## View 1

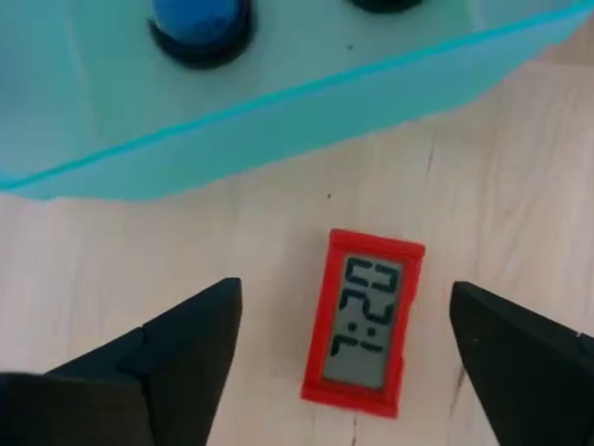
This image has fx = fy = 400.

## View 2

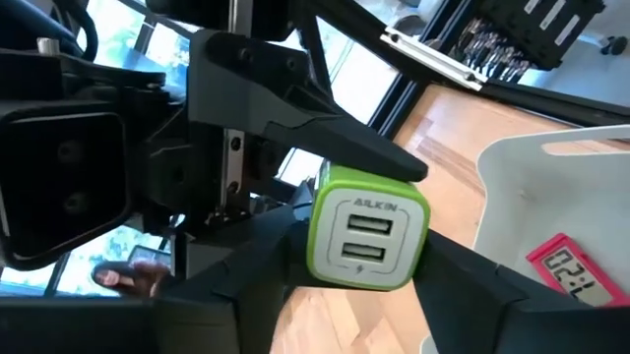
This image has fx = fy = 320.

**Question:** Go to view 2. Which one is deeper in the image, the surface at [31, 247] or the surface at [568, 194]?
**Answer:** The surface at [568, 194].

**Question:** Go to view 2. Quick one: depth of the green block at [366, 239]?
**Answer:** 0.088 m.

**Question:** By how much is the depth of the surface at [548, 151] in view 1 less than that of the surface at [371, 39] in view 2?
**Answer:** 0.294 m.

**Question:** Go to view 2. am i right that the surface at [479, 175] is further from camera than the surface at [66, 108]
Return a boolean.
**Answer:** True

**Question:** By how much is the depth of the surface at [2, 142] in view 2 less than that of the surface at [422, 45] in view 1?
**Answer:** 0.079 m.

